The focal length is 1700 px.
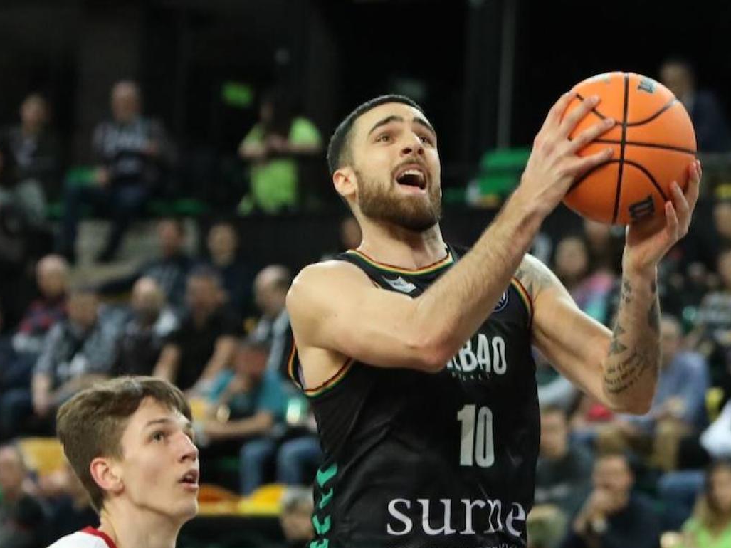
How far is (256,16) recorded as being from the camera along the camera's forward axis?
2121cm

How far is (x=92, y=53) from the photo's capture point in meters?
21.5

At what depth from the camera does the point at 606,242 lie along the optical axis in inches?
506

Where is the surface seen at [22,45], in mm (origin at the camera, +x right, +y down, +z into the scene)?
(-4651, -3102, 23070)

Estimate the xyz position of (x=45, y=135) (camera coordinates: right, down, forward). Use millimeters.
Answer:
(-3443, -1492, 18333)

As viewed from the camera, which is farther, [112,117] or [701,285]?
[112,117]

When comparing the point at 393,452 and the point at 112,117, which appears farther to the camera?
the point at 112,117

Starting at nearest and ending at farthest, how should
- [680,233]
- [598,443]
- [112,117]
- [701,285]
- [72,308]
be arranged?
[680,233]
[598,443]
[701,285]
[72,308]
[112,117]

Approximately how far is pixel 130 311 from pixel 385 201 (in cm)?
1041

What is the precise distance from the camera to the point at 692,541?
9.65 meters

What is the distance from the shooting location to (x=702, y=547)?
9.56 meters

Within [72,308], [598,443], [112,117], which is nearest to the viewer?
[598,443]

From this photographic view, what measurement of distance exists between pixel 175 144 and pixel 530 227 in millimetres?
16975

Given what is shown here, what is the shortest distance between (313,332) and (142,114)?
53.6 feet

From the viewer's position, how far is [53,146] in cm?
1828

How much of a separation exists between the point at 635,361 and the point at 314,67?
51.4ft

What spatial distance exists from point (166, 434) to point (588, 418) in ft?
21.7

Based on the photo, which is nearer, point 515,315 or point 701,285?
point 515,315

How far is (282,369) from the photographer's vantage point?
12.9 metres

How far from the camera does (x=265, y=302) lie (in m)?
13.3

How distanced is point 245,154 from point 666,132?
1252cm

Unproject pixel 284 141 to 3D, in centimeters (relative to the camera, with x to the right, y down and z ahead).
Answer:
(-78, -127, 1626)

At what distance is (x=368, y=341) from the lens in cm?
460
